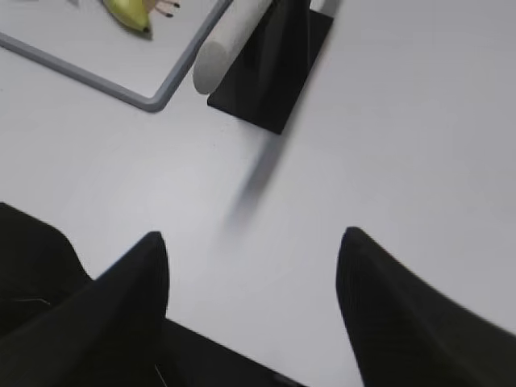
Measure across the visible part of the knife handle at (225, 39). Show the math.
Physical size ≈ 1.9 cm
Edges: (211, 31), (240, 49)
Size in the image = √((240 - 211)² + (49 - 31)²) = 34 px
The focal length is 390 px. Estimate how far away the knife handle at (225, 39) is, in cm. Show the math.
Distance from the camera = focal length × physical size / size in the image = 390 × 1.9 / 34 = 21.8 cm
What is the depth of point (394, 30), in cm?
43.4
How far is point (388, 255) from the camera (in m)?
0.102
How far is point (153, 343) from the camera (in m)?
0.105
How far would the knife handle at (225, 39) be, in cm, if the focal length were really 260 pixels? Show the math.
Distance from the camera = focal length × physical size / size in the image = 260 × 1.9 / 34 = 14.5 cm
